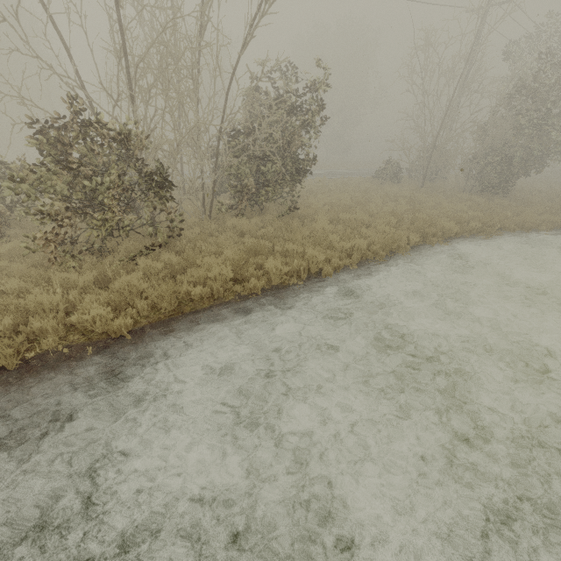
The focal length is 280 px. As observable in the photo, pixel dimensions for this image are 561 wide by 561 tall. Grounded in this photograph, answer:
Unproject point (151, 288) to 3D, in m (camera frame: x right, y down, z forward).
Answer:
(-2.94, 0.19, 6.39)

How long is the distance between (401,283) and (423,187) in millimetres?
16868

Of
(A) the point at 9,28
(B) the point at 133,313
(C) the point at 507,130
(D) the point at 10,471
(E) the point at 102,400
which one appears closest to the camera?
(D) the point at 10,471

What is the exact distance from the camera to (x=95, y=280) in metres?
6.59

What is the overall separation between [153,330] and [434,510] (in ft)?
16.2

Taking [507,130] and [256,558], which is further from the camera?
[507,130]

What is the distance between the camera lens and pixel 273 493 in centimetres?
321

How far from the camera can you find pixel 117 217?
6125 mm

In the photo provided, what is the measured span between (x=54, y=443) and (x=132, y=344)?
1.73m

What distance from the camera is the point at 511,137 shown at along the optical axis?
1700 cm

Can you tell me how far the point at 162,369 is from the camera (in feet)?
14.9

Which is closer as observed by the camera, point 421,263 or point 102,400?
point 102,400

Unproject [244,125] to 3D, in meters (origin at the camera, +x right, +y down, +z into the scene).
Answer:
(-1.38, -6.02, 10.91)

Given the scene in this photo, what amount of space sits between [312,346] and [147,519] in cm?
333

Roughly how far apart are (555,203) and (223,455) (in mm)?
21505

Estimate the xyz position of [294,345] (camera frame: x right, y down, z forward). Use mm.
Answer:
(254, 1223, 5254)

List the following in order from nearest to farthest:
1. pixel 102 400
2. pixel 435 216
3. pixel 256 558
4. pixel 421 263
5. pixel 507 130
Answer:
pixel 256 558, pixel 102 400, pixel 421 263, pixel 435 216, pixel 507 130

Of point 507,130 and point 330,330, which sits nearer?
point 330,330

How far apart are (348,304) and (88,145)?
23.5 ft

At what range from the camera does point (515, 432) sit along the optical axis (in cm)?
414

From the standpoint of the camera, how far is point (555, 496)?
338cm

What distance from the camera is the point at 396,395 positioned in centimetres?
450
